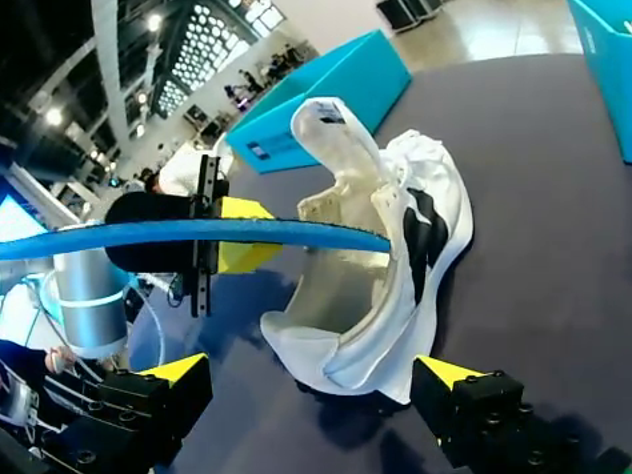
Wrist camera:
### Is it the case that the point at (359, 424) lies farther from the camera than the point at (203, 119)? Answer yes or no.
no

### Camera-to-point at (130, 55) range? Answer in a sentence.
As far as I can tell, the point at (130, 55) is 4.845 meters from the camera.

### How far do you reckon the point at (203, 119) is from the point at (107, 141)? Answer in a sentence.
The Euclidean distance from the point at (203, 119) to the point at (107, 141) measures 2.744 meters.

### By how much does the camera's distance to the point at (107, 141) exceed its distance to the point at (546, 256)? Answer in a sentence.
Taking the point at (546, 256) as the reference, the point at (107, 141) is farther away by 5.428 meters.

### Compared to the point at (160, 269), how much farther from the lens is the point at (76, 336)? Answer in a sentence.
Measured from the camera, the point at (76, 336) sits behind the point at (160, 269) by 0.058 meters.

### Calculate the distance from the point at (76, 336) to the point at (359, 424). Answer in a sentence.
The point at (76, 336) and the point at (359, 424) sit about 0.369 meters from each other.

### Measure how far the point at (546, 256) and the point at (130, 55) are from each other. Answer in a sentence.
distance from the point at (546, 256) to the point at (130, 55) is roughly 8.266 meters

